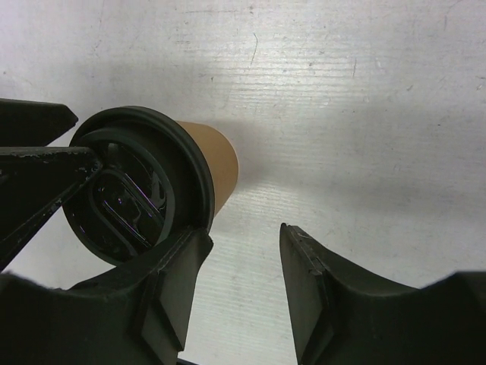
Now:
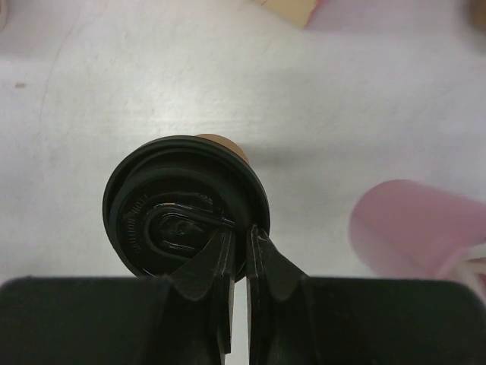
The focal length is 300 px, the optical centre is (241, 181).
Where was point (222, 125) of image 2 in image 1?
[360, 35]
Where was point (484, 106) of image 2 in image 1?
out of view
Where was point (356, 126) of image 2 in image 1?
out of view
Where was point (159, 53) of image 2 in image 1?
out of view
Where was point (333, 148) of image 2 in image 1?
out of view
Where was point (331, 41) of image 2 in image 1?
out of view
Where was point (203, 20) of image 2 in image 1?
out of view
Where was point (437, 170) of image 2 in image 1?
out of view
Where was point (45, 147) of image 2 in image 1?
[106, 63]
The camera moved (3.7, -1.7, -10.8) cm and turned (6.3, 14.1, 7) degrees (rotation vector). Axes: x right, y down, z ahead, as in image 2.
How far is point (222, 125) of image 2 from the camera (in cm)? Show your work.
Match in image 1: (360, 35)
Lens distortion: small
Without the rotation = (360, 35) rotated by (-6.3, -14.1, -7) degrees = (263, 73)
Shift in y = 73 - 125 = -52 px
Pixels from centre = 73 - 181 = -108 px
Depth = (focal length * move down - pixels from centre * move ahead) / shift = (300 * (-1.7) - (-108) * (-10.8)) / (-52) = (-510 - 1166.4) / (-52) = -1676.4 / (-52) = 32.2 cm
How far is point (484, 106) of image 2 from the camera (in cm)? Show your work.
Match in image 1: out of view, so can't triangulate
Depth ~ 30.1 cm
